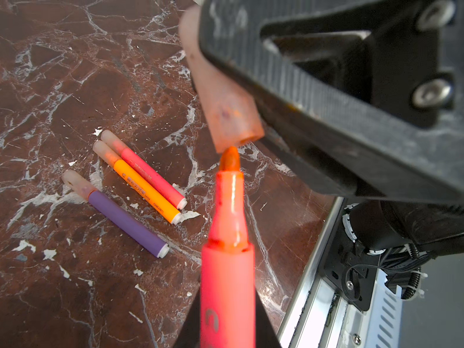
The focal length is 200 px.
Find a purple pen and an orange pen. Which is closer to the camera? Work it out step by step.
Purple pen: pixel (157, 247), depth: about 20.3 cm
Orange pen: pixel (228, 250), depth: about 5.0 cm
Compare the depths: 5.0 < 20.3
Answer: orange pen
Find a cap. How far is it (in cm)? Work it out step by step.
Position in the image: (81, 185)
Edges: (64, 172), (90, 193)
Apparent span = sqrt((90 - 64)^2 + (193 - 172)^2) = 33 px
True span: about 3.6 cm
Depth = focal length * true span / apparent span = 200 * 3.6 / 33 = 21.8 cm
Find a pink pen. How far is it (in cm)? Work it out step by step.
Position in the image: (175, 197)
Edges: (102, 132), (184, 206)
Apparent span = sqrt((184 - 102)^2 + (206 - 132)^2) = 110 px
True span: about 13.5 cm
Depth = focal length * true span / apparent span = 200 * 13.5 / 110 = 24.5 cm
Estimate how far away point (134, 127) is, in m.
0.279
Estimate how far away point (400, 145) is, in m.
0.050
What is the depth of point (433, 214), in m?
0.183
